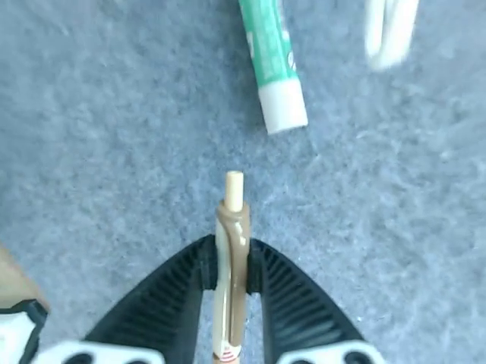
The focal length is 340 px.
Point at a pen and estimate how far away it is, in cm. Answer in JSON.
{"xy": [231, 217], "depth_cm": 11.5}
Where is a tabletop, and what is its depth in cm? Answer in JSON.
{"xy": [114, 137], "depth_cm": 18.1}
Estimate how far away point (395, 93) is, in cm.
18.0
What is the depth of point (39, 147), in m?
0.180
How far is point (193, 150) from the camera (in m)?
0.181
